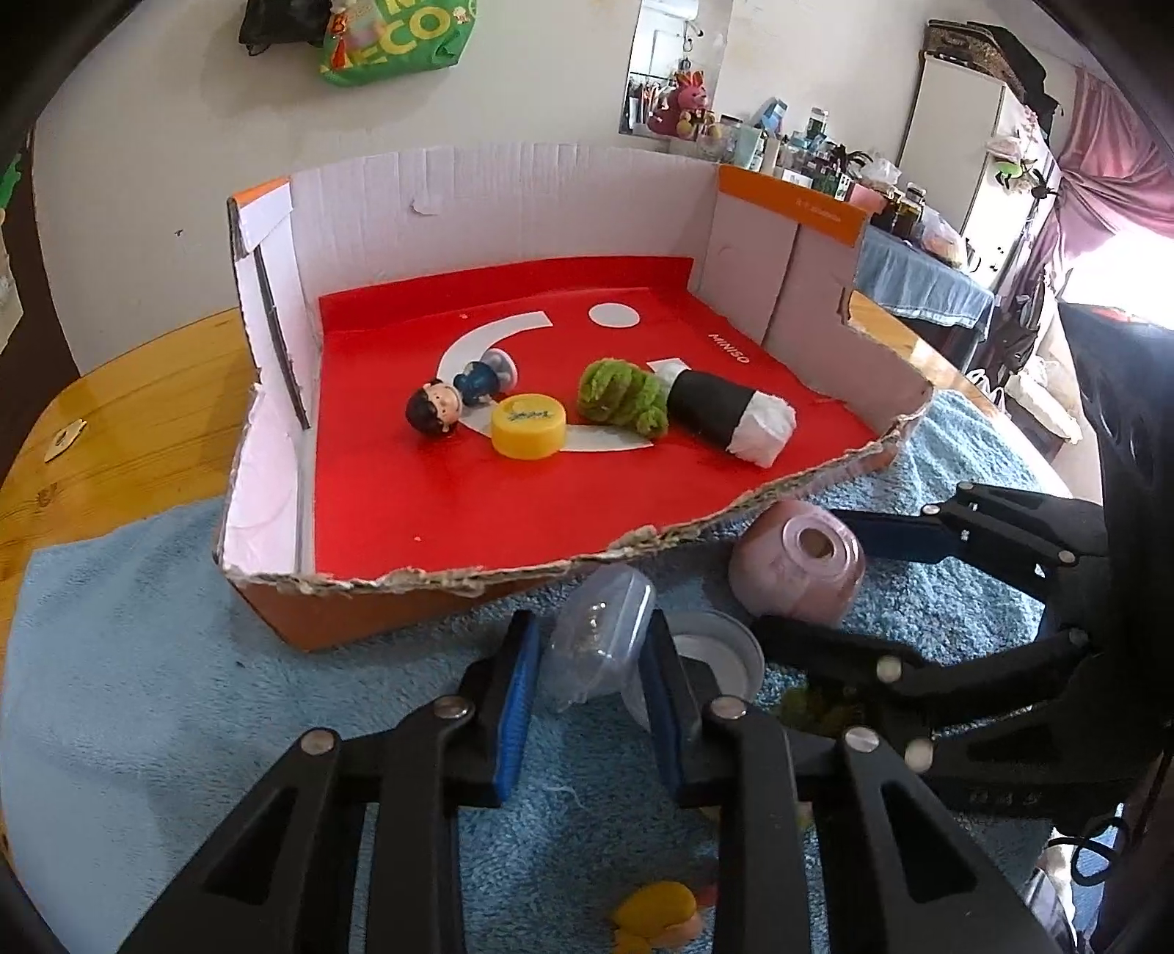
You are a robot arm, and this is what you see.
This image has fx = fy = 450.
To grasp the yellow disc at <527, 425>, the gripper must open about 1in.
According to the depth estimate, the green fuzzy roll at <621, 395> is 7in from the camera.
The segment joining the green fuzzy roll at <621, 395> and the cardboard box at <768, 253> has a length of 6in.
